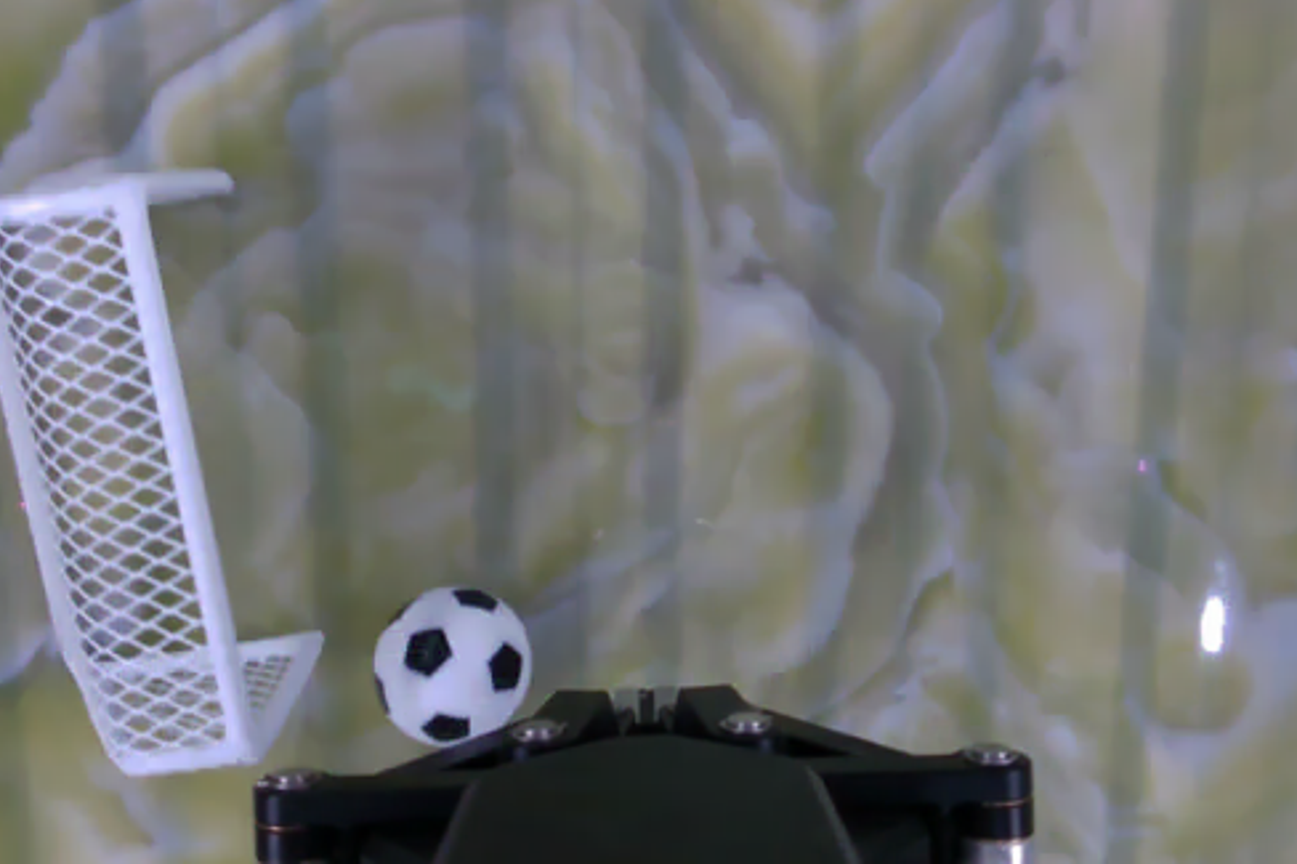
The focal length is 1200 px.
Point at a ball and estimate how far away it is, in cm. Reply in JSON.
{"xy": [455, 663], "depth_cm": 26.2}
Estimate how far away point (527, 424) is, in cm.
28.4
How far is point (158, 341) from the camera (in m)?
0.218
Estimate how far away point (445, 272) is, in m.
0.278
